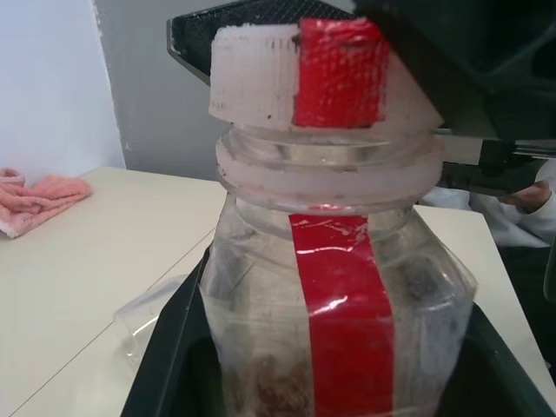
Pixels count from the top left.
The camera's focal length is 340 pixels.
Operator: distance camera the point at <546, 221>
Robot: around 78.1 cm
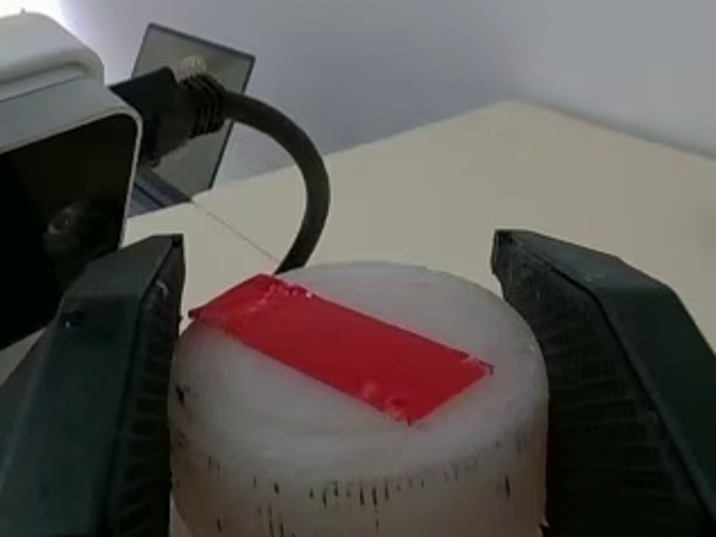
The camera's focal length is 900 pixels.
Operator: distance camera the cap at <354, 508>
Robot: around 7.7 cm
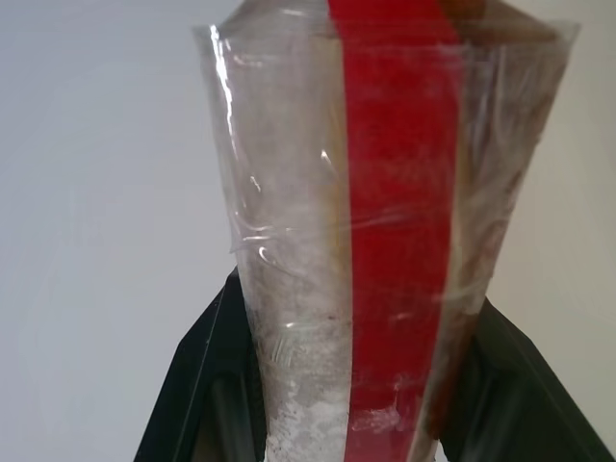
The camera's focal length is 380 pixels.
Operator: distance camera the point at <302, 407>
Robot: around 6.9 cm
